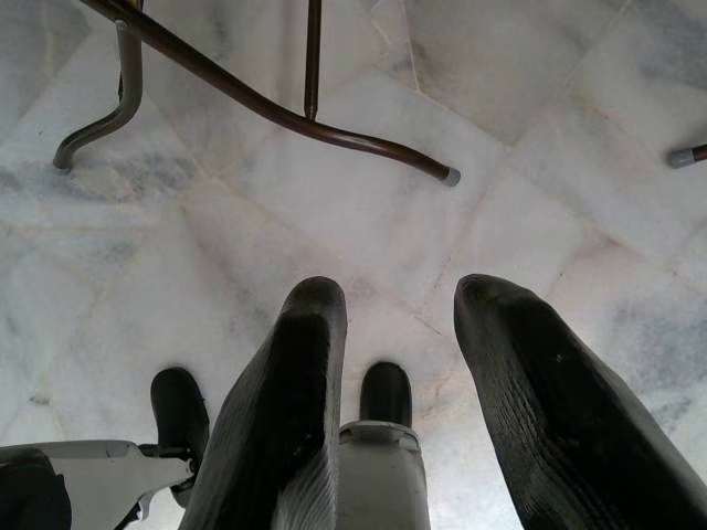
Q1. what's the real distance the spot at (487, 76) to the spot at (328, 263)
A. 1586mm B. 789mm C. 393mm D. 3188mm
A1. C

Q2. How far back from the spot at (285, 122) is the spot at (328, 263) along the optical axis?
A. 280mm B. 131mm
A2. B

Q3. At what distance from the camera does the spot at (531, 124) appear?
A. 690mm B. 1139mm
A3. A

